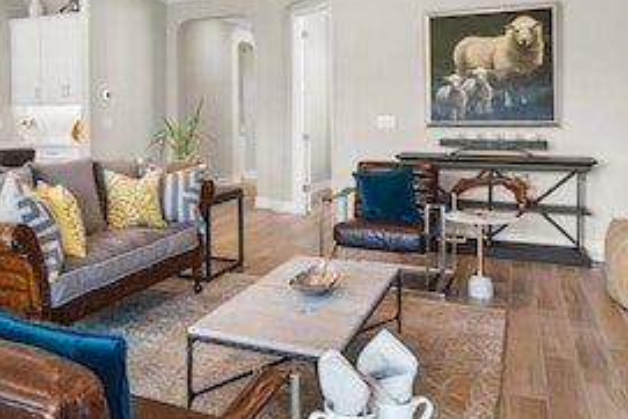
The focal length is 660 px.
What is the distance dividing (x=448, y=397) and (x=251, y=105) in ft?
28.9

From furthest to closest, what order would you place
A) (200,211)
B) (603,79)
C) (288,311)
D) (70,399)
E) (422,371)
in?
(603,79)
(200,211)
(422,371)
(288,311)
(70,399)

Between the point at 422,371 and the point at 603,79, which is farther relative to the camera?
the point at 603,79

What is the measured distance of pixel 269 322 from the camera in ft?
9.06

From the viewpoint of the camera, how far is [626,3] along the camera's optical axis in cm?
588

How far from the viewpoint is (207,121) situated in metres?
9.62

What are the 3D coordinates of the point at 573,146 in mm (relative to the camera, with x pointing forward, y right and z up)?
(6171, 2038, 572)

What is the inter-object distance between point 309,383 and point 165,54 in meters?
6.27

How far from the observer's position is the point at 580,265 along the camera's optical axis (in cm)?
603

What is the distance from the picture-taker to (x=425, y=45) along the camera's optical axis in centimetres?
633

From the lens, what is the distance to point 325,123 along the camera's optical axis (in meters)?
9.75

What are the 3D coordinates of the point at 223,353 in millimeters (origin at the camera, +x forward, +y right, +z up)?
(3563, -491, -726)

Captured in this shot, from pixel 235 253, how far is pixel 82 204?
2094 millimetres

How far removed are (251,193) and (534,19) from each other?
15.7ft

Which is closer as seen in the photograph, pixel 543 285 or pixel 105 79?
pixel 543 285

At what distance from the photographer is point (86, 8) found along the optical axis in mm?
6682

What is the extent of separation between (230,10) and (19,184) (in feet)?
17.9

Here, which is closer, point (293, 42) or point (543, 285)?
point (543, 285)

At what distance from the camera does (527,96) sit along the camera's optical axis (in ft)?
20.3

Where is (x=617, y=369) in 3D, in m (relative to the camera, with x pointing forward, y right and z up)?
(3.80, 1.37, -0.72)

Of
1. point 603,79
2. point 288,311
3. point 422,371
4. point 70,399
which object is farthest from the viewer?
point 603,79

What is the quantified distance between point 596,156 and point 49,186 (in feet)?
14.7

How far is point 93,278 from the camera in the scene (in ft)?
11.3
